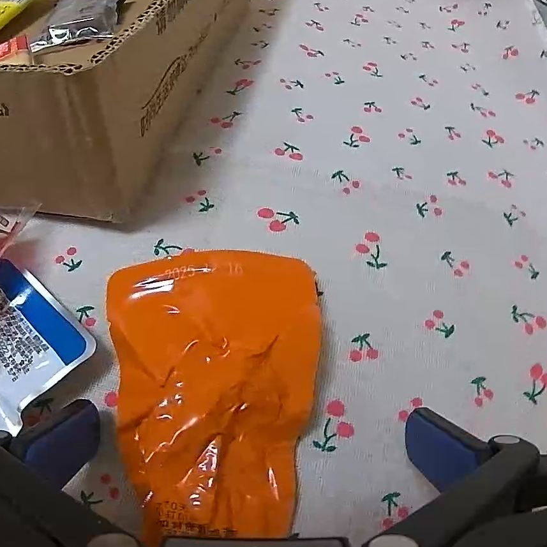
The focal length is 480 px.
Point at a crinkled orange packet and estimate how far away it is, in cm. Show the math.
Position in the image: (215, 334)
Opposite edges: (118, 404), (313, 387)
Size in pixels = sqrt((313 - 118)^2 + (404 - 387)^2) = 196 px
Actual size: about 6.2 cm
Depth = focal length * actual size / size in pixels = 480 * 6.2 / 196 = 15.2 cm
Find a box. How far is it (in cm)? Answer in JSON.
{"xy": [70, 136], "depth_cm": 14.7}
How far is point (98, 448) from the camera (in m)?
0.14
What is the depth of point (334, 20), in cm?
30.4
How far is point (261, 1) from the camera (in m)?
0.32
